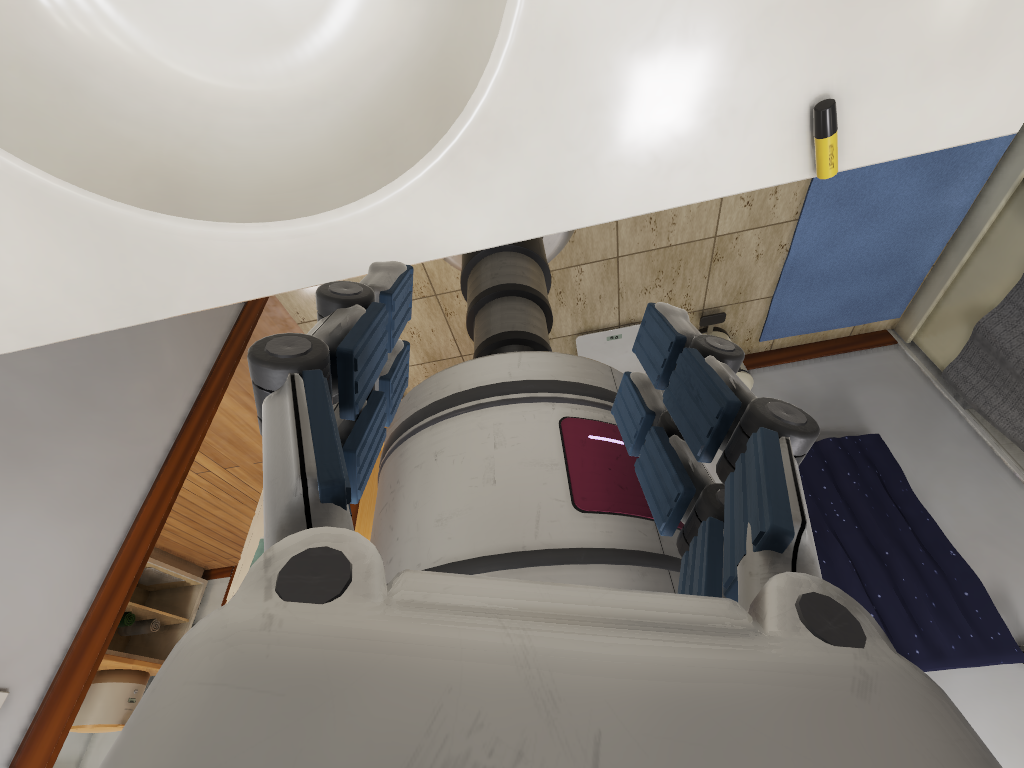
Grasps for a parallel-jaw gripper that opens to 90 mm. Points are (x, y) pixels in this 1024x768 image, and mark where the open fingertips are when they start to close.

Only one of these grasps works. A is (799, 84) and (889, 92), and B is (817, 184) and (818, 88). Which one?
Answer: B

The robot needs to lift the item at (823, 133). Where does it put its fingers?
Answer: [[797, 149], [844, 127]]

